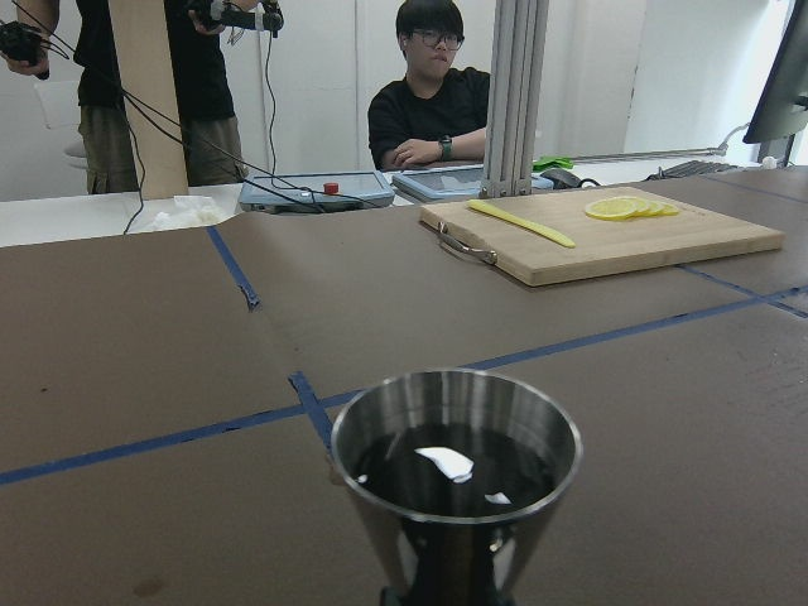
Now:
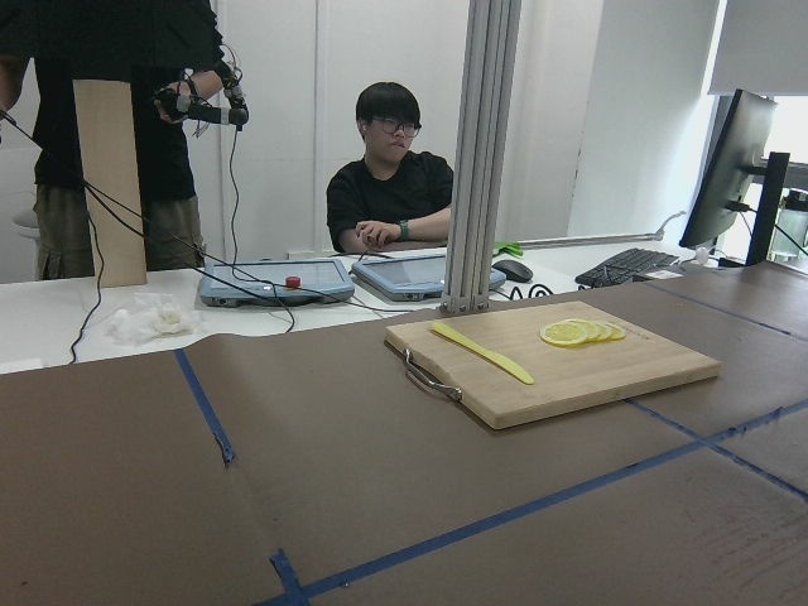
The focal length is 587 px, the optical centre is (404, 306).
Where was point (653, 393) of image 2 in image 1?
[707, 259]
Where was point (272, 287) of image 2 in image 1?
[310, 193]
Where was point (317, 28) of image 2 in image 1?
out of view
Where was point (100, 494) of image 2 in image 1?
[124, 329]
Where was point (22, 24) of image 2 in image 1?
out of view
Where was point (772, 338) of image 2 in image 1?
out of view
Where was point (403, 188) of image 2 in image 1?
[446, 107]
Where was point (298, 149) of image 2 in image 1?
[340, 77]
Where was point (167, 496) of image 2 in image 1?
[190, 332]
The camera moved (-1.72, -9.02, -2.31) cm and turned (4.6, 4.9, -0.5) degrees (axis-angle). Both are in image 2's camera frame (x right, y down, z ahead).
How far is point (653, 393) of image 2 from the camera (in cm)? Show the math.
Same point in image 1: (707, 259)
Lens distortion: small
Without the rotation = (707, 259) rotated by (-4.6, -4.9, 0.5) degrees = (645, 309)
Parallax in y = 309 - 393 = -84 px
Pixels from centre = 309 - 306 = 3 px
Depth = (focal length * move down - pixels from centre * move ahead) / parallax = (587 * (-9.02) - 3 * (-2.31)) / (-84) = (-5294.74 - (-6.93)) / (-84) = -5287.81 / (-84) = 63.0 cm
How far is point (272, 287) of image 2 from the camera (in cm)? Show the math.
Same point in image 1: (310, 193)
Lens distortion: small
Without the rotation = (310, 193) rotated by (-4.6, -4.9, 0.5) degrees = (260, 239)
Parallax in y = 239 - 287 = -48 px
Pixels from centre = 239 - 306 = -67 px
Depth = (focal length * move down - pixels from centre * move ahead) / parallax = (587 * (-9.02) - (-67) * (-2.31)) / (-48) = (-5294.74 - 154.77) / (-48) = -5449.51 / (-48) = 113.5 cm
